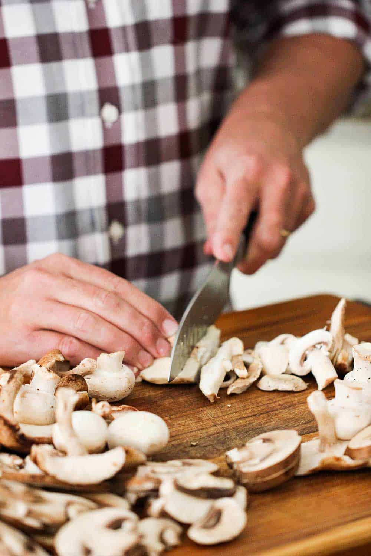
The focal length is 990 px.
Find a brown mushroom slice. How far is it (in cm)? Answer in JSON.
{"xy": [266, 457], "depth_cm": 63.3}
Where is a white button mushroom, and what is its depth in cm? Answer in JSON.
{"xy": [139, 432], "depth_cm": 65.1}
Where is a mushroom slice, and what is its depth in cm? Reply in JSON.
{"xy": [78, 464], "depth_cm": 60.4}
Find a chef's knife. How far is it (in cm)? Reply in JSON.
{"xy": [206, 305], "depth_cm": 84.4}
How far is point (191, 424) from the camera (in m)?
0.721
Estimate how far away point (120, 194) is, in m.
1.015
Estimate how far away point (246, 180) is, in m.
0.934
